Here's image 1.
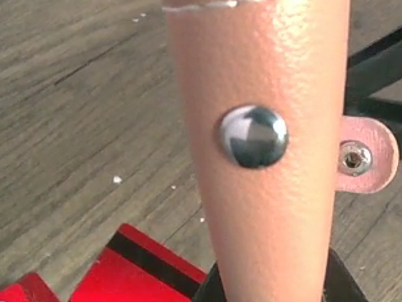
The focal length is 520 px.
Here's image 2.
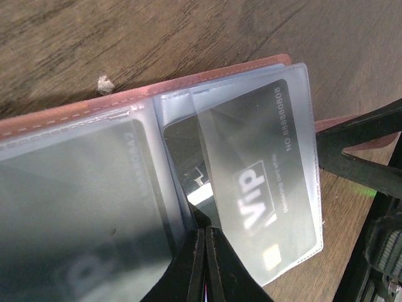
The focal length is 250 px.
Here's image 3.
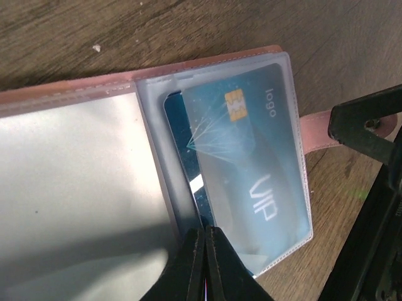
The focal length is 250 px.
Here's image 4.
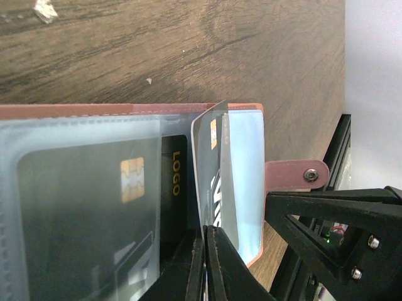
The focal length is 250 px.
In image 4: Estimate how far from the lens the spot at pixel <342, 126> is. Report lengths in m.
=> 0.472
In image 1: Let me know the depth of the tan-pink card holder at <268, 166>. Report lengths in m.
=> 0.054
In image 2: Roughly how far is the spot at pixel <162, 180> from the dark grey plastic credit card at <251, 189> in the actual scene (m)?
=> 0.039
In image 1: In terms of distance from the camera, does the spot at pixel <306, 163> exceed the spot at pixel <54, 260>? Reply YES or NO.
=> NO.
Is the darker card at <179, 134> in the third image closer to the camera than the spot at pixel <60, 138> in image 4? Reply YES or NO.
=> NO.
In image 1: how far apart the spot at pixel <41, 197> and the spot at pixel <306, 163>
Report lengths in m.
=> 0.278
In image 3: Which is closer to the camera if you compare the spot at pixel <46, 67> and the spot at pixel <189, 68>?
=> spot at pixel <46, 67>
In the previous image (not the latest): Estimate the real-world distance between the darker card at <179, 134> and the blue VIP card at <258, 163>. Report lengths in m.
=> 0.038
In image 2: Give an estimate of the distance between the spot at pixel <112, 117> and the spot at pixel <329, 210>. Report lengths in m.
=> 0.166
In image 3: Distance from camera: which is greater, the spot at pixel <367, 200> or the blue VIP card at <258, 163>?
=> spot at pixel <367, 200>
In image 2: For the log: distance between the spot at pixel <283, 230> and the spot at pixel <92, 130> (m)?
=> 0.091
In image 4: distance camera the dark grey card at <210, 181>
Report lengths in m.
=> 0.101
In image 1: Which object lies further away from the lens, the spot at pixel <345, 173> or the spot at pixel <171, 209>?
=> spot at pixel <171, 209>
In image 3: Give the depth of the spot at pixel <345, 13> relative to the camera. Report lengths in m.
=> 0.165
